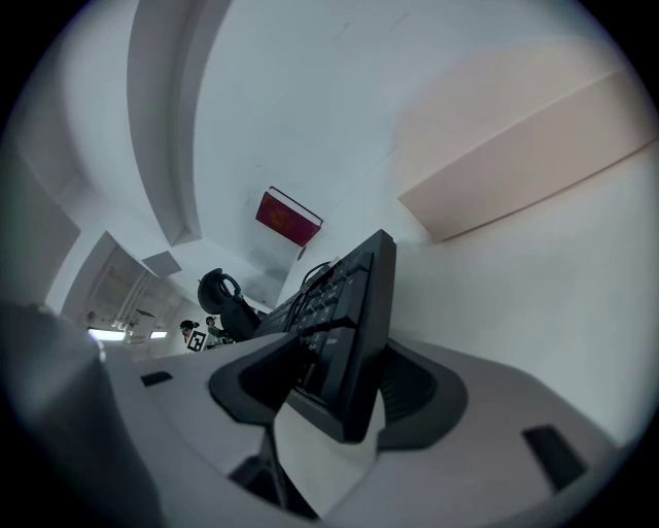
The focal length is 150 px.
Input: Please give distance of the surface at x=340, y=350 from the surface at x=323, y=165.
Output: about 43.2 cm
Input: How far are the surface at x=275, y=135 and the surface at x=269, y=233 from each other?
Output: about 42.0 cm
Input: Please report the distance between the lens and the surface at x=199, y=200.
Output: about 57.2 cm
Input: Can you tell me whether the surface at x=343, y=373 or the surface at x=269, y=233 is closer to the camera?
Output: the surface at x=343, y=373
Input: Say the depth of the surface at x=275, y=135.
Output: about 33.6 cm
